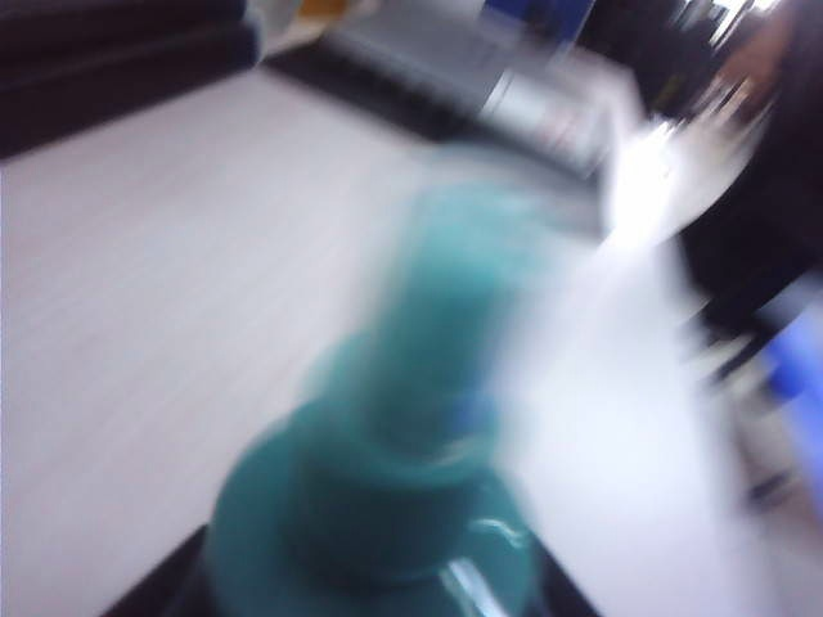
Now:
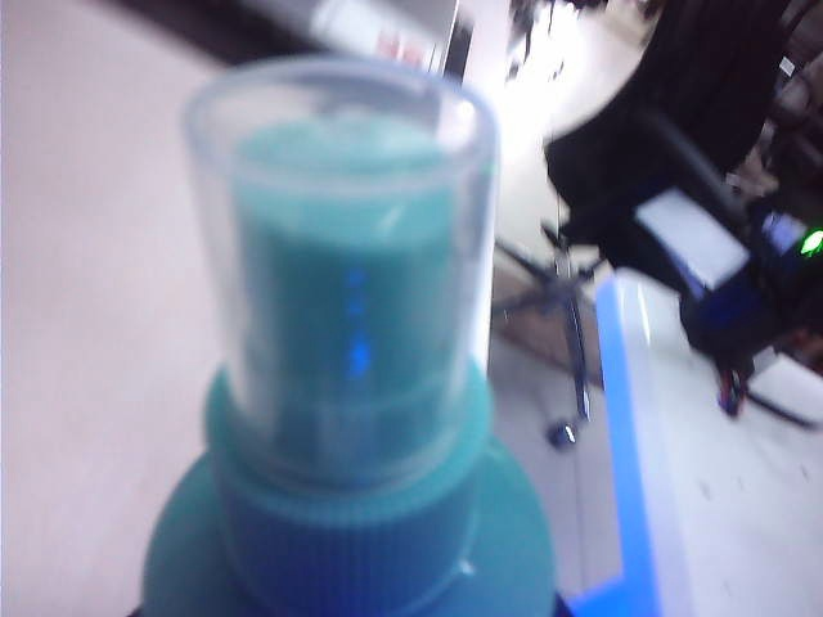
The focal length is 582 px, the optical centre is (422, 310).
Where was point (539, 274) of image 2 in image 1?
hidden
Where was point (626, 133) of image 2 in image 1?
[744, 230]
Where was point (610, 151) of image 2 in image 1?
[728, 250]
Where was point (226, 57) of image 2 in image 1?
[421, 134]
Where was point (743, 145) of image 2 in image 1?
out of view
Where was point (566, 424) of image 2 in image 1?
hidden
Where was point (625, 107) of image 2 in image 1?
[739, 207]
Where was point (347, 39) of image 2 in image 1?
[512, 121]
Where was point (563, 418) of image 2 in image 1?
hidden
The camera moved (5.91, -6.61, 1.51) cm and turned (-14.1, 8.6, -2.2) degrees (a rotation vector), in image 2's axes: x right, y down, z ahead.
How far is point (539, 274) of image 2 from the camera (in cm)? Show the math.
In image 1: hidden, so can't triangulate
Depth ≈ 143.6 cm
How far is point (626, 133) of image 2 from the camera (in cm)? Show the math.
In image 1: (744, 230)
Lens distortion: small
Without the rotation = (744, 230) rotated by (14.1, -8.6, 2.2) degrees = (659, 98)
Disparity in y = 98 - 133 = -35 px
Pixels from centre = 98 - 310 = -212 px
Depth = (focal length × move down - pixels from centre × move ahead) / disparity = (582 × (-6.61) - (-212) × 1.51) / (-35) = (-3847.02 - (-320.12)) / (-35) = -3526.9 / (-35) = 100.8 cm
